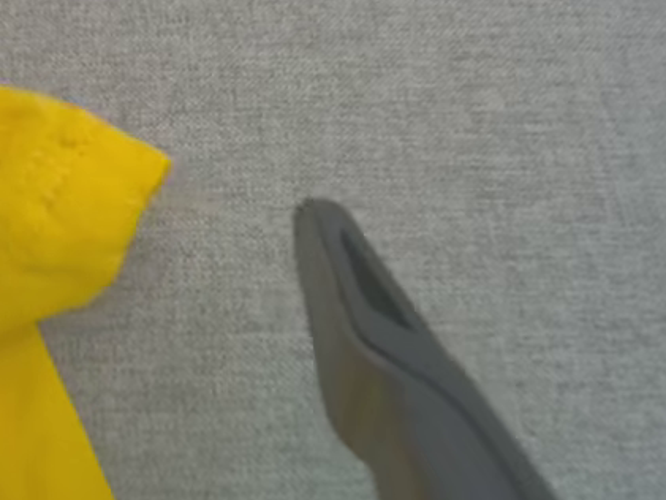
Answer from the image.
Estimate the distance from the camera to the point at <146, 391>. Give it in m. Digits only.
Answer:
0.131
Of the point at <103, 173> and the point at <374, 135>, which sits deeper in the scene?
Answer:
point at <374, 135>
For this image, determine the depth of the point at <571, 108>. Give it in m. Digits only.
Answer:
0.161
